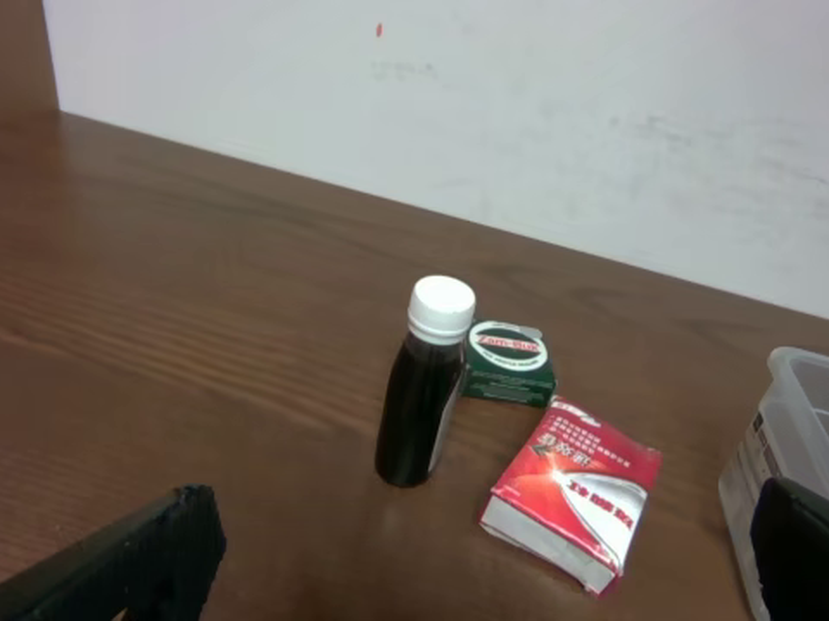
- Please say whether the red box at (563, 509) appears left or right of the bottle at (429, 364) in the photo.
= right
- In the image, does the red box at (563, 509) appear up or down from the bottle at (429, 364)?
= down
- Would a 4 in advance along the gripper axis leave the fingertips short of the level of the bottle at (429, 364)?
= yes
